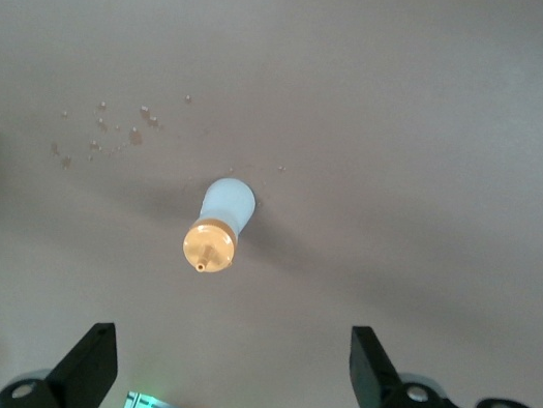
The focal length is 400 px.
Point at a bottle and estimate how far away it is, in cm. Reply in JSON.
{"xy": [230, 202], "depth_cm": 49.1}
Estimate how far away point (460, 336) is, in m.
0.59
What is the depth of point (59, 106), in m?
0.55
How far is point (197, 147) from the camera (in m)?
0.55
